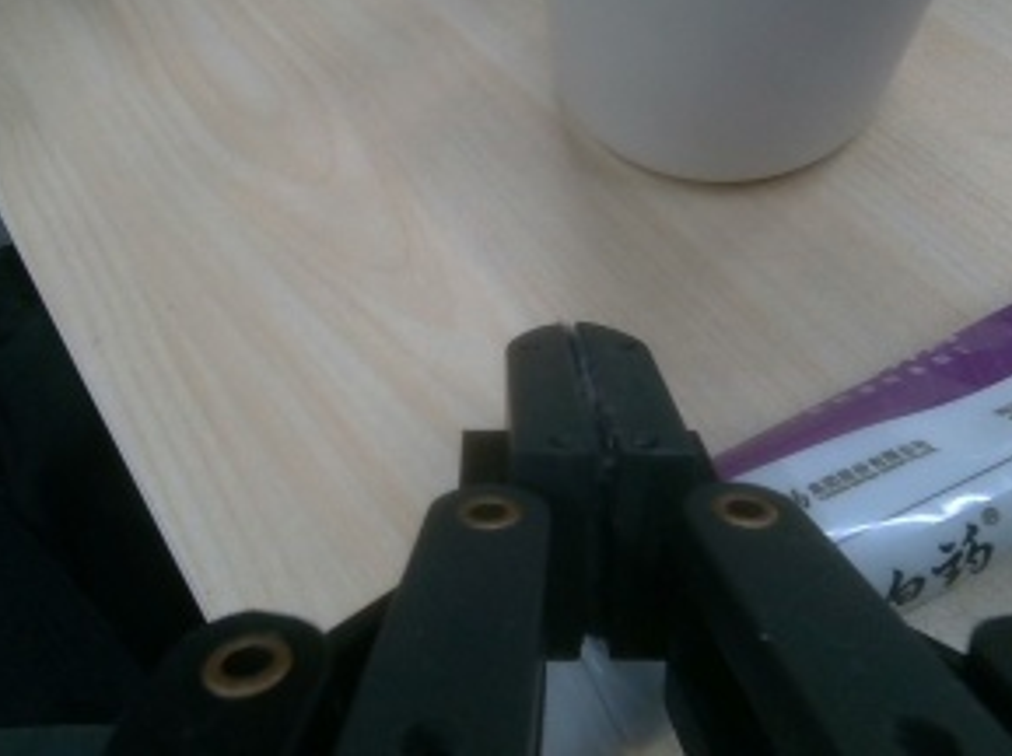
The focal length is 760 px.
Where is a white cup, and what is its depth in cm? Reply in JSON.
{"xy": [733, 19], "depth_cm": 11.4}
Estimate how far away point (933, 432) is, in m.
0.098
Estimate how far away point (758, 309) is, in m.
0.138
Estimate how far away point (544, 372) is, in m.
0.094
